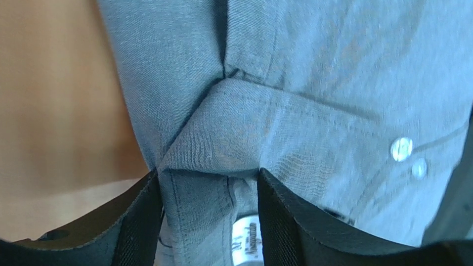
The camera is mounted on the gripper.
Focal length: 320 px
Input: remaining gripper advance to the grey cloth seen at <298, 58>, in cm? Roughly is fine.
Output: 3 centimeters
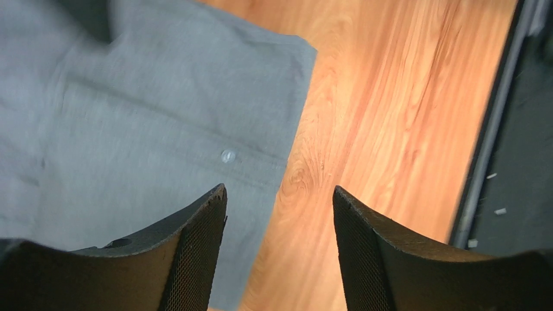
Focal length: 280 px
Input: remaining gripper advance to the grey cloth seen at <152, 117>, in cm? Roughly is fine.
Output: 12 centimeters
